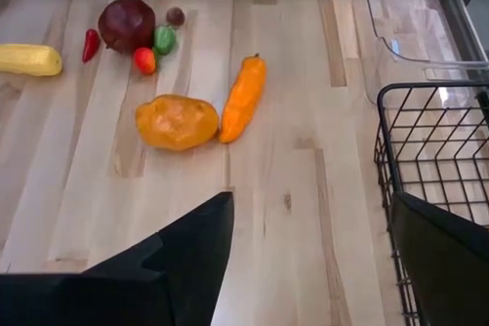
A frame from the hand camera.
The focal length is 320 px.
> Of right or left, which half of the picture contains the dark red fruit at (127, 24)?
Left
> If you scatter-plot the objects' pixel coordinates on matplotlib's default y-up axes without inverting them, which of the orange fruit at (176, 121) or the yellow corn cob at (19, 61) is plotted lower?
The yellow corn cob
> To guard the yellow corn cob at (19, 61) against a sideways collision with the carrot at (242, 97), on which side of the yellow corn cob at (19, 61) should a bumper go, left or right?
Right
> If the carrot at (242, 97) slid into the dark red fruit at (127, 24), which way would the dark red fruit at (127, 24) get knocked from the camera's view, left or right?
Left
